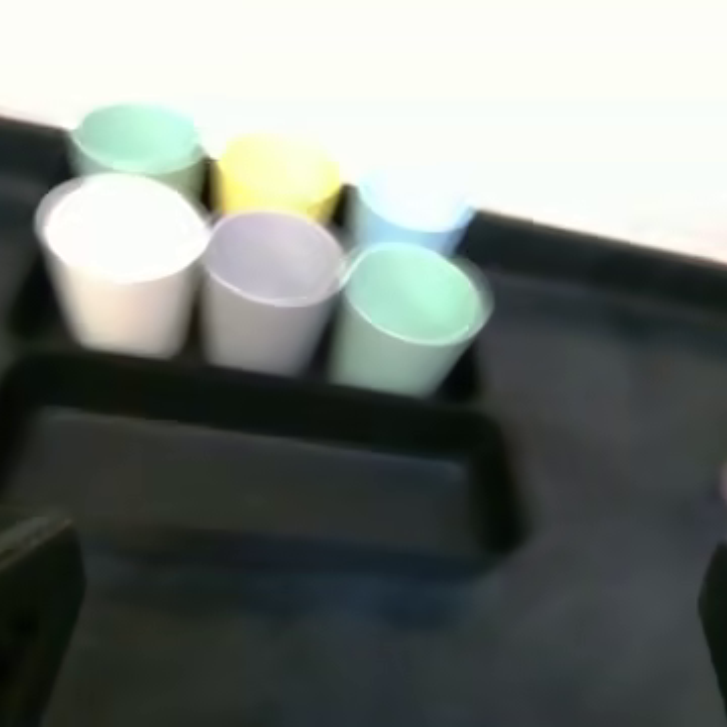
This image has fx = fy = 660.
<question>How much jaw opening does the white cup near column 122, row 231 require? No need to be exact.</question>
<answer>7 cm</answer>
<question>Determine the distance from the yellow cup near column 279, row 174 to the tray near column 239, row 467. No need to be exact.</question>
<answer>19 cm</answer>
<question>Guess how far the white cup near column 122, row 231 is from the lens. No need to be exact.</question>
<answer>35 cm</answer>
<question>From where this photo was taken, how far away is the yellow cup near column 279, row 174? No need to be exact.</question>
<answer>42 cm</answer>
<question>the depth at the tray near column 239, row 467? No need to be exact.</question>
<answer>36 cm</answer>
